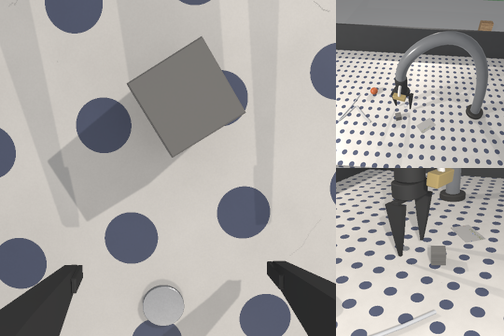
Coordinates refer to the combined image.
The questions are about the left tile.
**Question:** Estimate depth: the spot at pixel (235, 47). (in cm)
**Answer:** 14.9 centimetres.

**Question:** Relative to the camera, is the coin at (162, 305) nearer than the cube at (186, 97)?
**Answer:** No.

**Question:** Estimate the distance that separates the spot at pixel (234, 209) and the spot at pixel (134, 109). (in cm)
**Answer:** 6.0 centimetres.

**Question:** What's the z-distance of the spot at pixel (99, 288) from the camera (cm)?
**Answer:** 15.9 centimetres.

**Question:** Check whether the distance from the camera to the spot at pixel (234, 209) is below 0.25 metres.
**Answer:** Yes.

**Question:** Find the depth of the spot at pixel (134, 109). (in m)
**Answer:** 0.150 metres.

